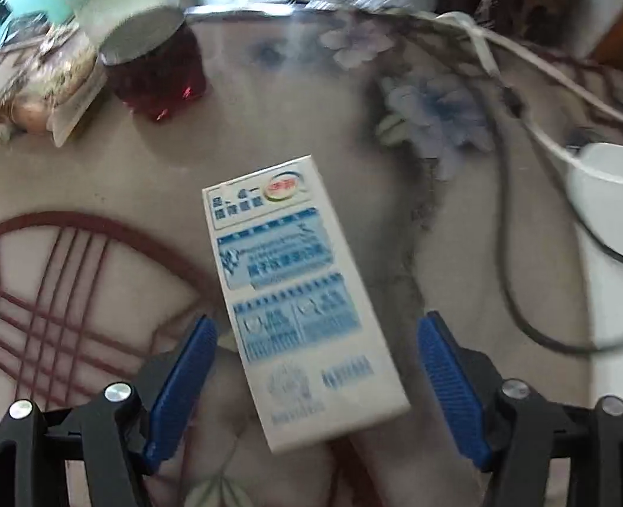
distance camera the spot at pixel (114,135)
approximately 218 mm
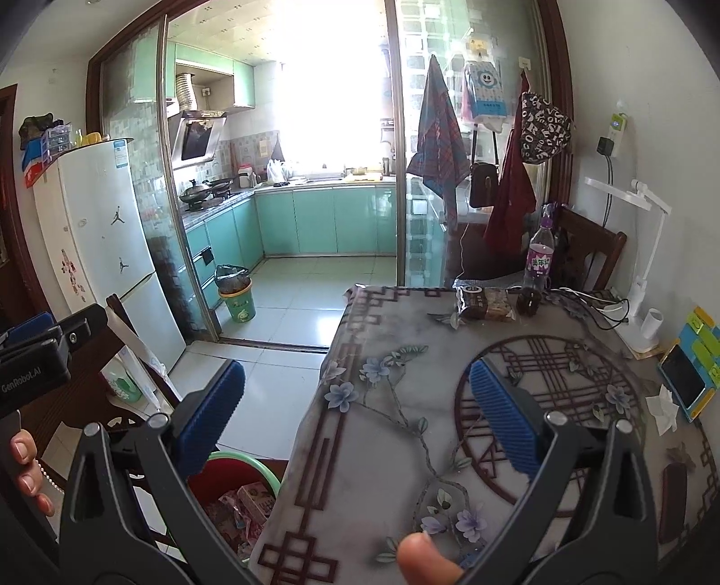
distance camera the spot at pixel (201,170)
approximately 2369 mm
